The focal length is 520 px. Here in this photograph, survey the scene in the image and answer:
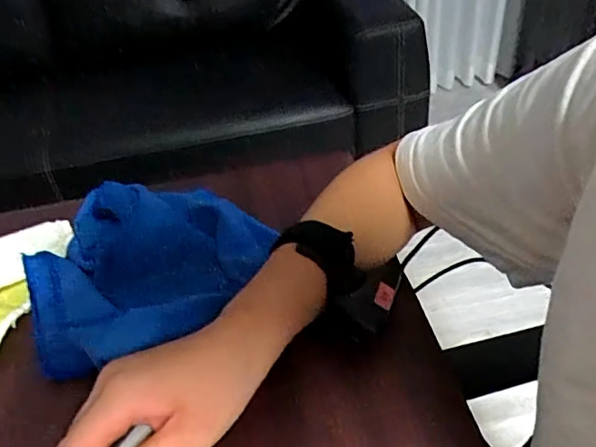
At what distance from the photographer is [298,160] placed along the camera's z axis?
157.9 centimetres

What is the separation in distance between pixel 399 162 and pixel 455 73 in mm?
2511

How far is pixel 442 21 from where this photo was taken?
105.53 inches

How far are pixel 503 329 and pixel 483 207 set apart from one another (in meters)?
1.157

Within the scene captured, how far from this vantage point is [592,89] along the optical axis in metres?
0.270

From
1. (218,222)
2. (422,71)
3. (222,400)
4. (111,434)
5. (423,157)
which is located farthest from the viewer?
(422,71)

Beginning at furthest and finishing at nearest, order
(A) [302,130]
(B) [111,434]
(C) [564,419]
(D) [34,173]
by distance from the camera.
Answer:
(A) [302,130], (D) [34,173], (C) [564,419], (B) [111,434]

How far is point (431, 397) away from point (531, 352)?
0.668ft

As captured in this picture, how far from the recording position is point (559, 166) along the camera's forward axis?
0.992 feet

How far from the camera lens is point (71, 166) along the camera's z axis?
0.530 meters

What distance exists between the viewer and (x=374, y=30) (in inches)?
55.43

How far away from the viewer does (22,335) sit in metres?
0.414

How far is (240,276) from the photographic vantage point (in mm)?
410

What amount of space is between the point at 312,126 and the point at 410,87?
0.413m

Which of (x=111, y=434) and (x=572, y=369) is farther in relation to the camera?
(x=572, y=369)

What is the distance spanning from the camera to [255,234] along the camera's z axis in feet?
1.445

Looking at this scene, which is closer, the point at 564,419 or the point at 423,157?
the point at 564,419

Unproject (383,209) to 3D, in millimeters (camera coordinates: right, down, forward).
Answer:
(70, -11, 428)

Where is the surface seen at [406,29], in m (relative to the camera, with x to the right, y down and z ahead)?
(0.317, -0.569, 1.545)

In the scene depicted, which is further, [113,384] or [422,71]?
[422,71]

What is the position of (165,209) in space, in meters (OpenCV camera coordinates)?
(-0.115, -0.012, 0.449)

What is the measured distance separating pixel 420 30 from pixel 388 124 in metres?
0.297

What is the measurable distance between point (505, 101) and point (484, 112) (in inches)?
0.80
